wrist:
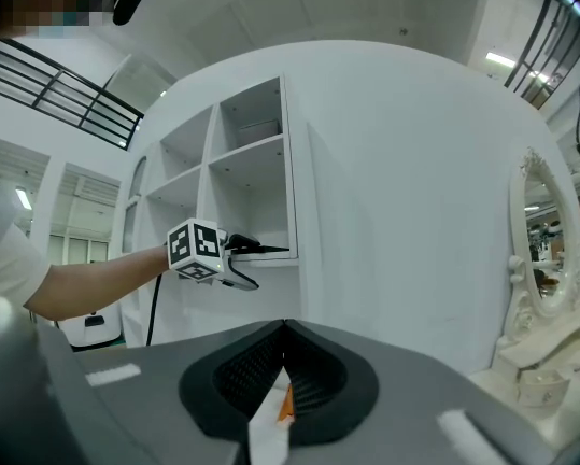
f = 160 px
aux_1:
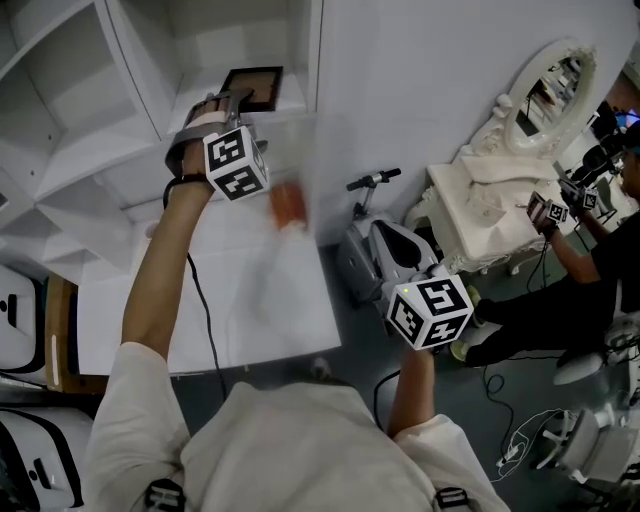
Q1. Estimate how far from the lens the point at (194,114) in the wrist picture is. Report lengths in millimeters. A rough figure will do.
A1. Measured from the camera, the point at (194,114) in the wrist picture is 582mm away.

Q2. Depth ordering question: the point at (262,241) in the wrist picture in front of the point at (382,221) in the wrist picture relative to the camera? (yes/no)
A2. No.

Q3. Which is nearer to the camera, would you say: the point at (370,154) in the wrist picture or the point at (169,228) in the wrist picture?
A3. When the point at (370,154) in the wrist picture and the point at (169,228) in the wrist picture are compared by distance to the camera, the closer is the point at (370,154) in the wrist picture.

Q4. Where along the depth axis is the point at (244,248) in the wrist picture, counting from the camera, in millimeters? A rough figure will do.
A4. The scene depth at the point at (244,248) in the wrist picture is 377mm.

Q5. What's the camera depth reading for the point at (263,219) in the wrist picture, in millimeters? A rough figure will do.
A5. From the look of it, the point at (263,219) in the wrist picture is 638mm from the camera.

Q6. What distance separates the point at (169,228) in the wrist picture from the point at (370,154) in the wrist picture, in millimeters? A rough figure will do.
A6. The real-world distance between the point at (169,228) in the wrist picture and the point at (370,154) in the wrist picture is approximately 959mm.

